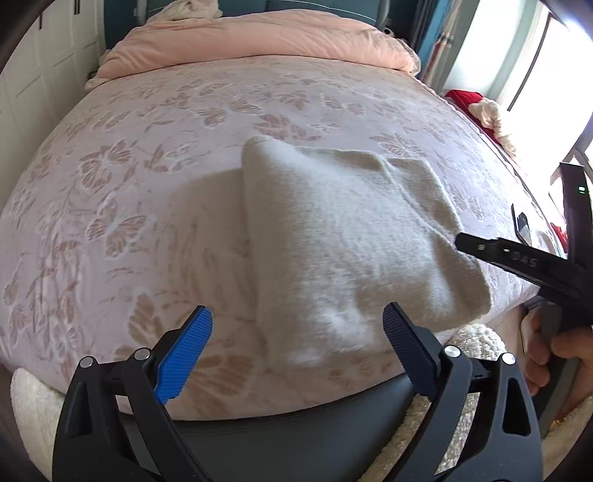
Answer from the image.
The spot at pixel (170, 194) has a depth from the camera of 27 cm.
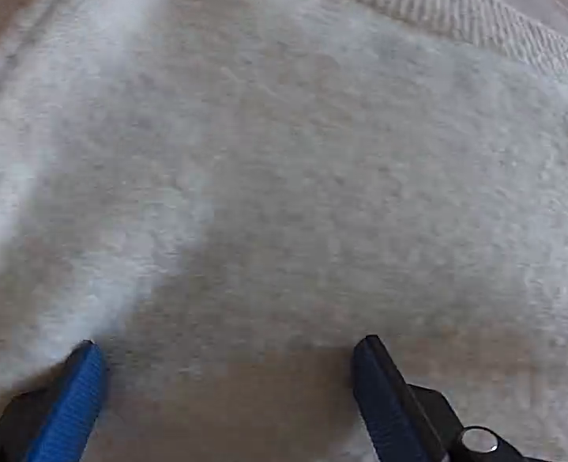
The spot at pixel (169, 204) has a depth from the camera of 13 cm.
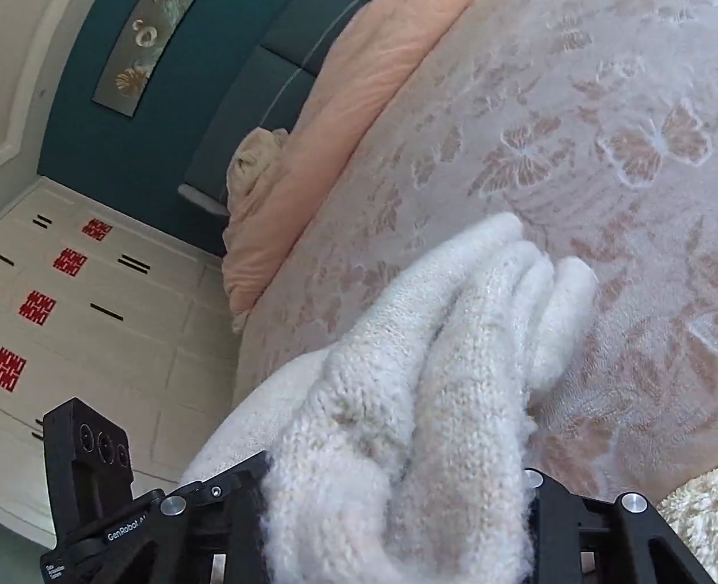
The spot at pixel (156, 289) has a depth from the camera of 190 cm.
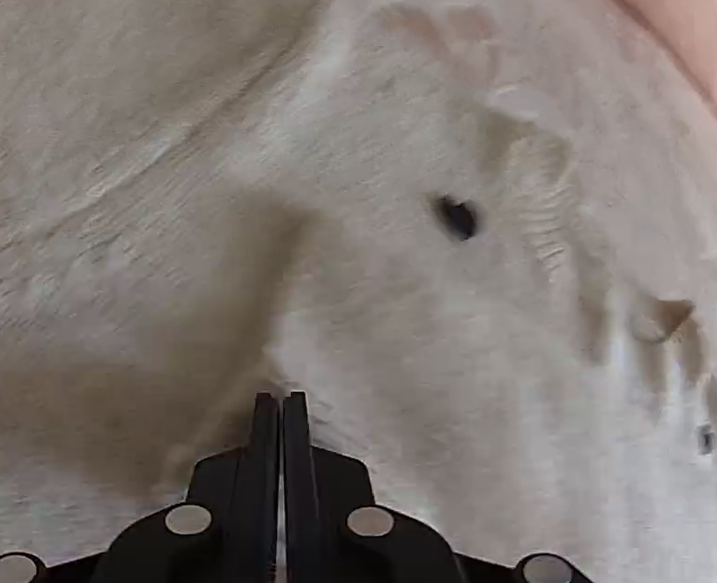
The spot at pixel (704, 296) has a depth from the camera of 36 cm.
